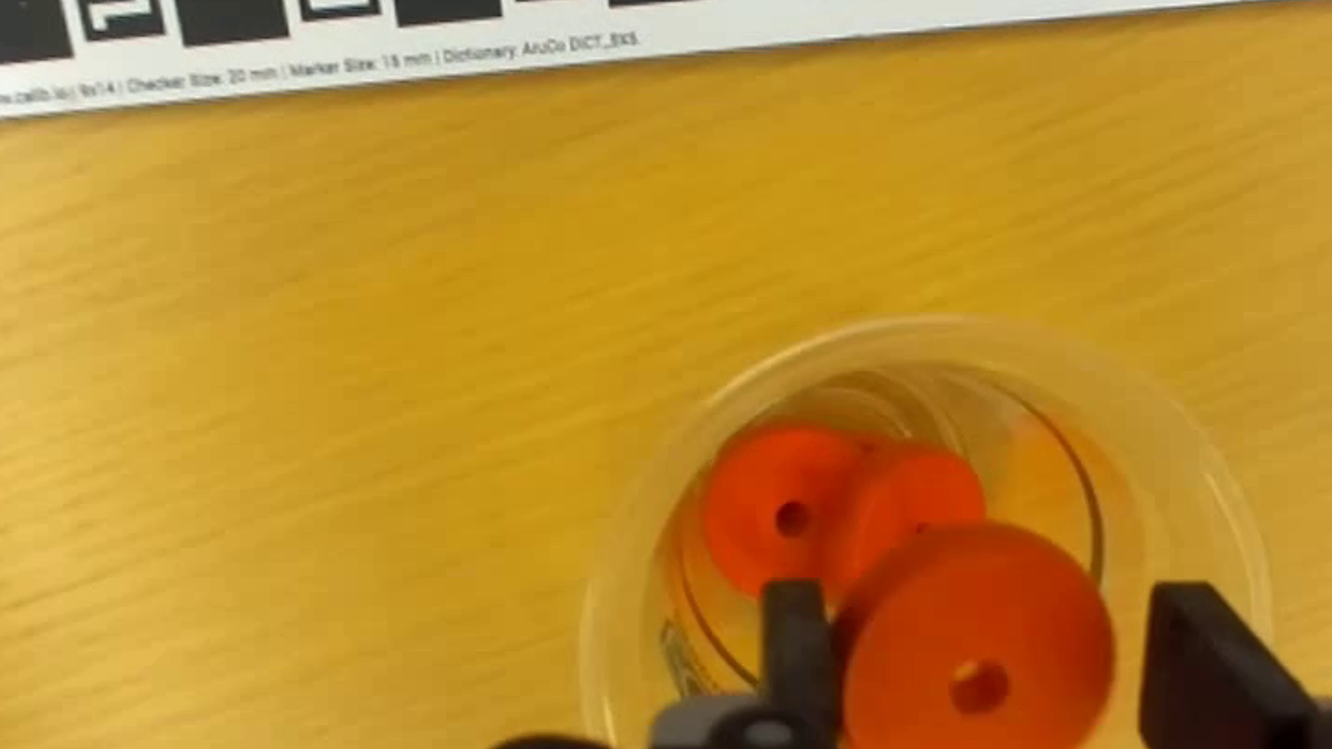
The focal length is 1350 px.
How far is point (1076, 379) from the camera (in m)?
0.283
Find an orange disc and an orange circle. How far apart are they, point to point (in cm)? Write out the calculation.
Orange disc: at (975, 618), depth ≈ 16.5 cm
Orange circle: at (910, 495), depth ≈ 25.1 cm
Difference across the image ≈ 1.5 cm
Depth difference = 25.1 − 16.5 = 8.6 cm
Total distance = √(difference across the image² + depth difference²) = √(1.5² + 8.6²) = 8.7 cm
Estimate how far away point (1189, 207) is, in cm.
27.7
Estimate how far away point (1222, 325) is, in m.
0.283
